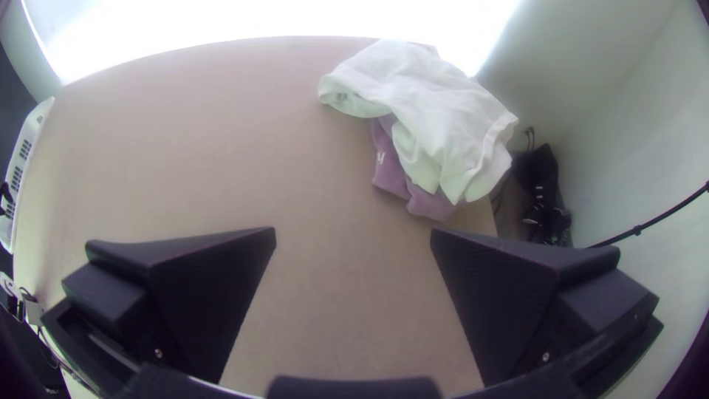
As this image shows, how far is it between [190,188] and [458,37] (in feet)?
2.701

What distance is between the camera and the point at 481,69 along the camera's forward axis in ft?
2.646

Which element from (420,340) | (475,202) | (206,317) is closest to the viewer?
(206,317)

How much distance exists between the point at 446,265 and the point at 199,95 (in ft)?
1.517

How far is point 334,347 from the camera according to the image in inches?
9.57

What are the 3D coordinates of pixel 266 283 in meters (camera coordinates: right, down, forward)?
(-0.106, 0.136, 0.269)

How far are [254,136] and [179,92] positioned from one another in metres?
0.207

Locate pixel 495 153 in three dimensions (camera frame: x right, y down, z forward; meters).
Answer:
(0.187, -0.021, 0.301)

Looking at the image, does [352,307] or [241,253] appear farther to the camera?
[352,307]

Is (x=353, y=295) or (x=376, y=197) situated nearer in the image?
(x=353, y=295)

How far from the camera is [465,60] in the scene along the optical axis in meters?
0.778

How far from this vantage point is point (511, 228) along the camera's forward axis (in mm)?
1310

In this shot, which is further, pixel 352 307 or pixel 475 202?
pixel 475 202

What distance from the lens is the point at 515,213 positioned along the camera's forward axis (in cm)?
135.7

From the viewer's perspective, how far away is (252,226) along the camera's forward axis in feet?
0.977

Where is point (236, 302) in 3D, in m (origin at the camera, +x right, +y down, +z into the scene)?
(-0.040, 0.045, 0.070)

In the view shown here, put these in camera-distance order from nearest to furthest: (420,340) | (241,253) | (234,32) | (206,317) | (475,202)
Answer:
1. (206,317)
2. (241,253)
3. (420,340)
4. (475,202)
5. (234,32)

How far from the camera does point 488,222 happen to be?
33.6 cm

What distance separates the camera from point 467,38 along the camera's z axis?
2.266 feet

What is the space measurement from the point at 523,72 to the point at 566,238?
1.103 meters

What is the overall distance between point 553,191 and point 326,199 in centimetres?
162.3

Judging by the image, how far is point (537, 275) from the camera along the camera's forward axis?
0.147 ft

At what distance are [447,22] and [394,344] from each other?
2.638 ft
